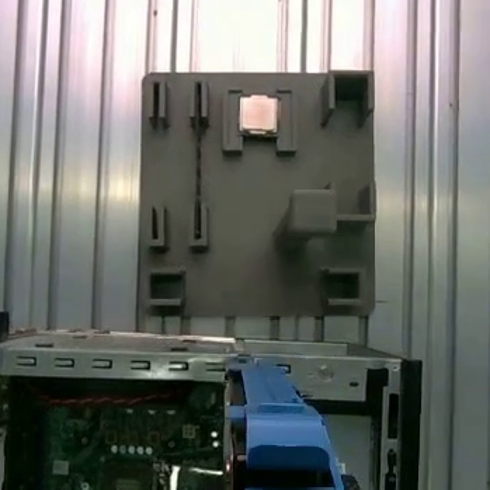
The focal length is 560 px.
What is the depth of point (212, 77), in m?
0.499
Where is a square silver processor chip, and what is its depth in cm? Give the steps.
Pixel: (257, 107)
Endpoints: (259, 96), (259, 135)
Span in pixels = 135 - 96 = 39 px
True span ≈ 3.5 cm
Distance = focal length · true span / span in pixels = 560 · 3.5 / 39 = 50.3 cm
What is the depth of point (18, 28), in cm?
50.8
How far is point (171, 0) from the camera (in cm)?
51.2
